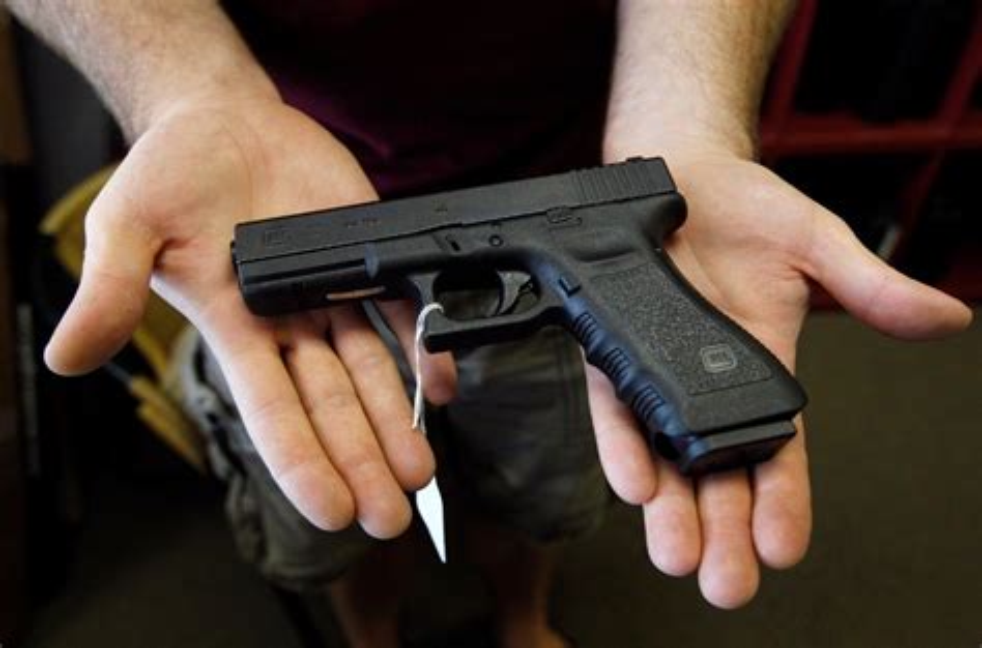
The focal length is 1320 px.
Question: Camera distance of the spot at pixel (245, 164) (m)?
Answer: 0.567 m

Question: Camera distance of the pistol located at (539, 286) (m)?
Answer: 0.548 m

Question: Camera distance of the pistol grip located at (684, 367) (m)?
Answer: 0.503 m

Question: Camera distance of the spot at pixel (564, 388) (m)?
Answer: 0.679 m

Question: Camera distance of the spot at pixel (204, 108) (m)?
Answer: 0.573 m

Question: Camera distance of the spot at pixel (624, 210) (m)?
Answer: 0.551 m

